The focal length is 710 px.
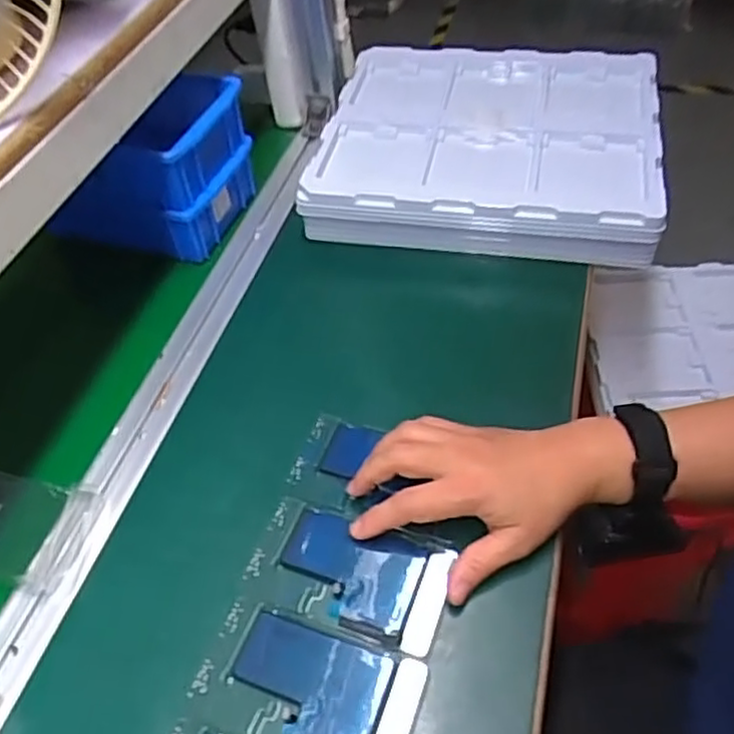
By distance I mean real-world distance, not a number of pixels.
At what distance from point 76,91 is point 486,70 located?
1.505 ft

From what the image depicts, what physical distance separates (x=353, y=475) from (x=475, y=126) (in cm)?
38.6

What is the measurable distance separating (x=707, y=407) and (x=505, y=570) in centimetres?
17.2

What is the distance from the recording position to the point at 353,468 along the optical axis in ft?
1.651

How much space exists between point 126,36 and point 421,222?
0.915 ft

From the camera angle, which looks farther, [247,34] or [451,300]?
[247,34]

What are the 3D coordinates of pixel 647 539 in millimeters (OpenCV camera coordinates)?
(182, 112, 460)

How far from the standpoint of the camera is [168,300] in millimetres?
723

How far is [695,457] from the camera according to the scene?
0.440 metres

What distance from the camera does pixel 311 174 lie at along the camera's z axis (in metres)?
0.661

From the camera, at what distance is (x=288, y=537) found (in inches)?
18.45

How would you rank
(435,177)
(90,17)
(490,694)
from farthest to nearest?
(435,177), (90,17), (490,694)

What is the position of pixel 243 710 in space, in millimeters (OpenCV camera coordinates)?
(-70, 195, 403)

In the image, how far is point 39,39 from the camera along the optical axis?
40.8cm

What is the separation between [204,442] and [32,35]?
292 millimetres

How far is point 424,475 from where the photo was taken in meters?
0.462

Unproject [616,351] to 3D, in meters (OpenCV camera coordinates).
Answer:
(0.296, -0.018, 0.840)

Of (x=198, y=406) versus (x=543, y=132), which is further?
(x=543, y=132)

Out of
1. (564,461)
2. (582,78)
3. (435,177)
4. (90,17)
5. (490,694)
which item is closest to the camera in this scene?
(490,694)

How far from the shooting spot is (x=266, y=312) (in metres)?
0.627

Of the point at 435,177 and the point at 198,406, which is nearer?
the point at 198,406

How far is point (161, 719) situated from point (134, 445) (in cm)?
20.9

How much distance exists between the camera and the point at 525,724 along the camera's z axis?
39.3 cm
